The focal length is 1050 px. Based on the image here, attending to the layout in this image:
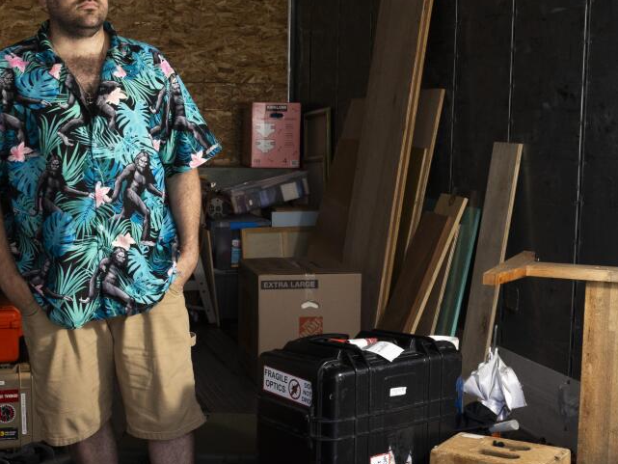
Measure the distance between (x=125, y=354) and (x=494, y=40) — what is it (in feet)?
8.71

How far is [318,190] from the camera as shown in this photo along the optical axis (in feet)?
24.4

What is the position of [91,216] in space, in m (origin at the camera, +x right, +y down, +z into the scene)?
(-0.59, -0.04, 2.86)

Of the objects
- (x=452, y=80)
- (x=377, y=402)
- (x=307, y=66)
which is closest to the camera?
(x=377, y=402)

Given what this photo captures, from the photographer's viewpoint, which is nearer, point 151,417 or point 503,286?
point 151,417

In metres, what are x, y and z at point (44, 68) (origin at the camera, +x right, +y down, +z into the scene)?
(-0.72, -0.44, 2.87)

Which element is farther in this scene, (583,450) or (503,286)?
(503,286)

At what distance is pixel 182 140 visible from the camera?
9.95 feet

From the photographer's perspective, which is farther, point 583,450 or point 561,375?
point 561,375

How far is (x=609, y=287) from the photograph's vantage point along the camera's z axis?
10.2 feet

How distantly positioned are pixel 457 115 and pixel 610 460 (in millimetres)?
2484

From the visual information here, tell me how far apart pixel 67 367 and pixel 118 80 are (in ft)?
2.69

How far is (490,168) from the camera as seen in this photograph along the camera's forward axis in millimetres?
4873

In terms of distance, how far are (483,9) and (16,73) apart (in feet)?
9.05

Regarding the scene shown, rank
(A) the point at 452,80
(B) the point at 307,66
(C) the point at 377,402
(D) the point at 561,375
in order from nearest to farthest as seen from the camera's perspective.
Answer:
(C) the point at 377,402 < (D) the point at 561,375 < (A) the point at 452,80 < (B) the point at 307,66

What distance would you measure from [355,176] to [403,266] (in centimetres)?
89

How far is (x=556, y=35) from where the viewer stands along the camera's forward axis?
4375 mm

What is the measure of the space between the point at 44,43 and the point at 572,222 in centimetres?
227

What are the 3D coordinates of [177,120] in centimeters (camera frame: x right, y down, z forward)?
(-38, -32, 302)

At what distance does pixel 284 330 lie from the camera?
5.42 m

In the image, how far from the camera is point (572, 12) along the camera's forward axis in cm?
426

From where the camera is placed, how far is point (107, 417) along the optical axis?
10.2ft

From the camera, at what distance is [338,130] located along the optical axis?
7159mm
